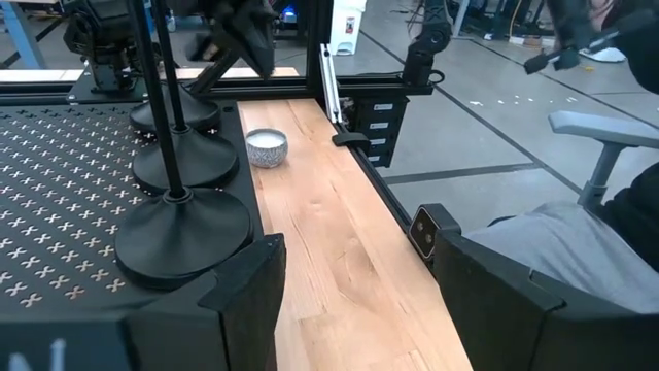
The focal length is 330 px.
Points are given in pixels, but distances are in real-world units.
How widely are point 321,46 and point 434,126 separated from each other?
2.234 metres

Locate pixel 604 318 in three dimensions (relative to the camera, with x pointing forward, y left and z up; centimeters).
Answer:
(4.8, -4.0, -1.9)

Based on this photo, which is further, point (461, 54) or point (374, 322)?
point (461, 54)

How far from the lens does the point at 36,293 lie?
0.490 ft

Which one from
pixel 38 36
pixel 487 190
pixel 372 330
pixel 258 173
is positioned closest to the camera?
pixel 372 330

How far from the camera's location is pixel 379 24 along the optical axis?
4794mm

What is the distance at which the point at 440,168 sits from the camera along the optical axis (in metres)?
2.198

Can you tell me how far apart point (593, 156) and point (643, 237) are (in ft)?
7.943

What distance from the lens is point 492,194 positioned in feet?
6.683

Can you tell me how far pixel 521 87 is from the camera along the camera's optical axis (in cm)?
372.1

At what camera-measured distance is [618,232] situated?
709 mm

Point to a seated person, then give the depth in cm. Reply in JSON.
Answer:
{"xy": [577, 237], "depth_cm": 71.8}

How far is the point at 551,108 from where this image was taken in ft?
10.825

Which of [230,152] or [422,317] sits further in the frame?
[422,317]

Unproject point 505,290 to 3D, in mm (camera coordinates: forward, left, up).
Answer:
(70, -36, -21)

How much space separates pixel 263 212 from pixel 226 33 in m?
0.224

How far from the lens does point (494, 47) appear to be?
5032 mm

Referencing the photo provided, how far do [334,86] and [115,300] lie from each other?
541 millimetres
